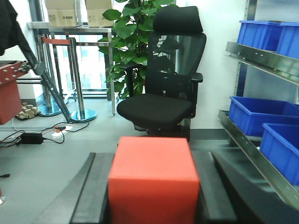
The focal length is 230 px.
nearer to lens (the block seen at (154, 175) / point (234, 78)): block seen at (154, 175)
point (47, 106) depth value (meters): 2.67
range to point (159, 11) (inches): 72
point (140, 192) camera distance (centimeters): 8
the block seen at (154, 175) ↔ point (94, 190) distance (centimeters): 2
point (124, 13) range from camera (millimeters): 2137
